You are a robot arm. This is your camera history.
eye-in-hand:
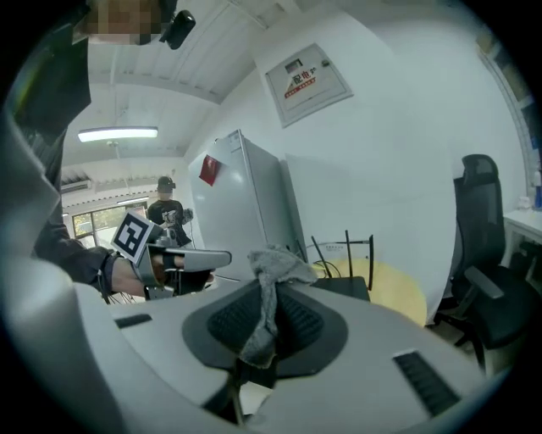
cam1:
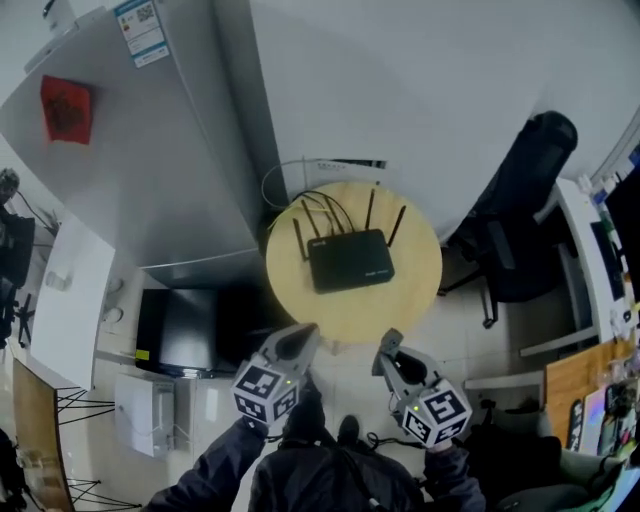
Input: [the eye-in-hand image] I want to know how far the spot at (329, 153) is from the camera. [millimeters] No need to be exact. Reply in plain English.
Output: It's about 646 millimetres away.
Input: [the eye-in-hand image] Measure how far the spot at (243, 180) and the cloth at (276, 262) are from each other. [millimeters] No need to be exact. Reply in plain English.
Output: Roughly 581 millimetres in a straight line.
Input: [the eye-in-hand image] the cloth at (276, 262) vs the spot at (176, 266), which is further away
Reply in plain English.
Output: Probably the spot at (176, 266).
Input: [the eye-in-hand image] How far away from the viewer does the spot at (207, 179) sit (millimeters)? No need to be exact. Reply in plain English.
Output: 720 millimetres or so.
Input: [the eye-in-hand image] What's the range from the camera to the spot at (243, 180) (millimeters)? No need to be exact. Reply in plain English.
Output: 624 millimetres, roughly.
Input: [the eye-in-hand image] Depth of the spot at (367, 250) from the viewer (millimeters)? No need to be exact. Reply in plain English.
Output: It's roughly 582 millimetres from the lens.
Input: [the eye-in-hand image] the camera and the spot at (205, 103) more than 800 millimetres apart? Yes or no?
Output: Yes.
